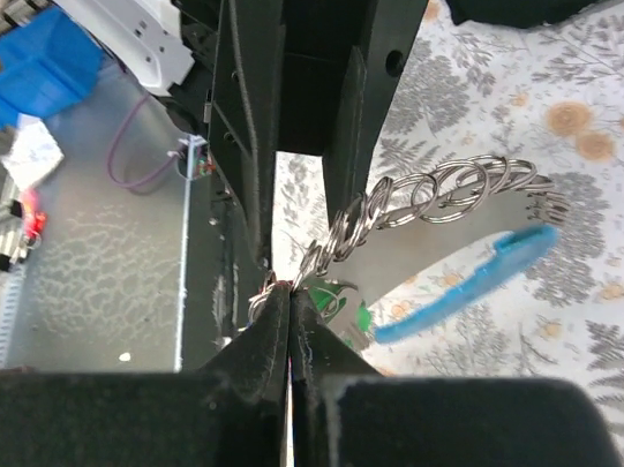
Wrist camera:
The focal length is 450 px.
[INFO] closer: pixel column 535, row 47 or pixel column 118, row 378: Pixel column 118, row 378.
[INFO] measured depth of pixel column 583, row 293: 394 millimetres.
[INFO] pixel column 24, row 8 observed depth: 1169 millimetres.
[INFO] more distant: pixel column 61, row 160 or pixel column 603, row 58: Pixel column 61, row 160.
[INFO] depth of pixel column 61, row 352: 622 millimetres.
[INFO] Distance (pixel column 603, row 58, pixel column 24, row 8): 1336 millimetres.
